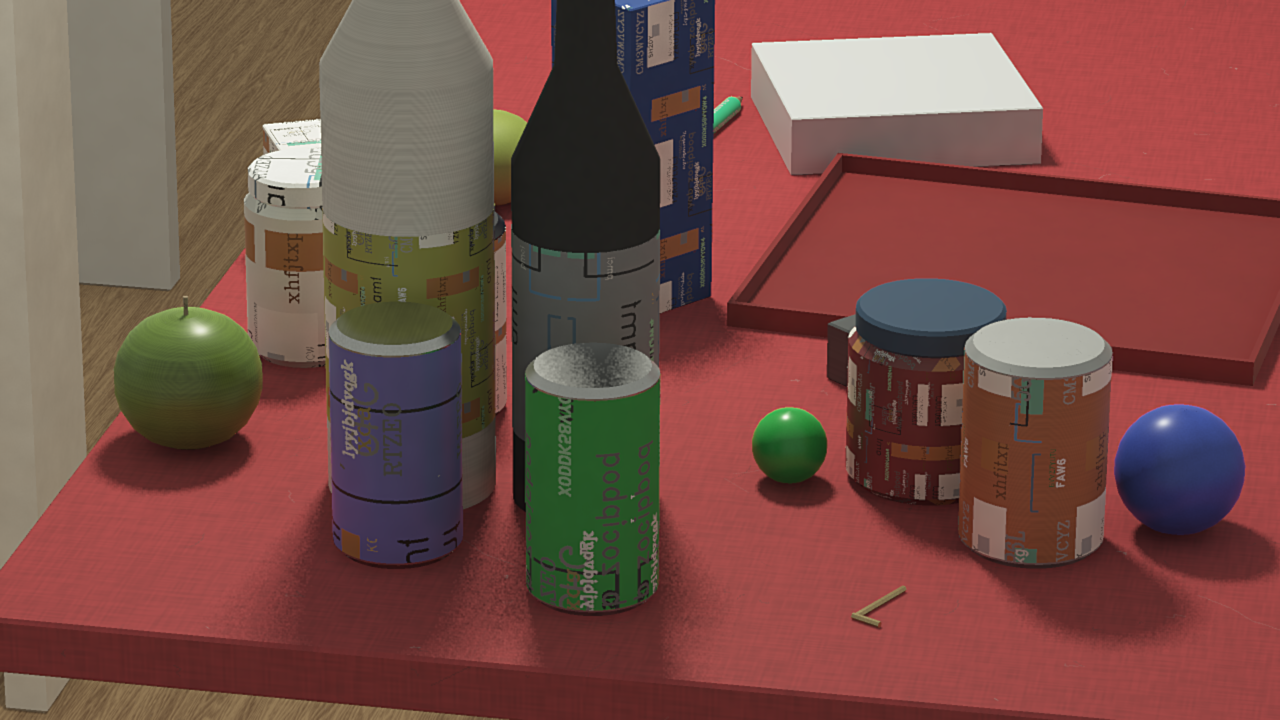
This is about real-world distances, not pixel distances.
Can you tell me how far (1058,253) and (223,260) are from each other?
2408 mm

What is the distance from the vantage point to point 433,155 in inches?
90.71

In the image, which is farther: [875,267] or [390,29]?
[875,267]

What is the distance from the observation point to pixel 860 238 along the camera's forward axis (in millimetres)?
2744

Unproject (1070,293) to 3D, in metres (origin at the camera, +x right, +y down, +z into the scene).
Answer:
(0.249, -0.038, 2.663)

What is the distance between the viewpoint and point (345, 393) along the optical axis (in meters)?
2.288

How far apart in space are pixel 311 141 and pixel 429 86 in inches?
15.60

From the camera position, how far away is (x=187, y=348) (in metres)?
2.417

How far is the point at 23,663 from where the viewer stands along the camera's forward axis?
2.269 metres

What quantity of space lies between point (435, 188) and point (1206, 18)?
97.7 cm

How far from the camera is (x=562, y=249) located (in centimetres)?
231.3

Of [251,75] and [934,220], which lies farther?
[251,75]

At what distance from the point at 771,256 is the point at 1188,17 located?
568 millimetres

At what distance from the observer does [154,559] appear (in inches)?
91.64

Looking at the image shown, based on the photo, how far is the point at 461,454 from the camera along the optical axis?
91.42 inches

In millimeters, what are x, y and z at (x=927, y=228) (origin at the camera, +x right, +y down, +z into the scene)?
(172, -79, 2760)

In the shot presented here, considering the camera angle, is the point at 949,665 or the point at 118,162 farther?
the point at 118,162

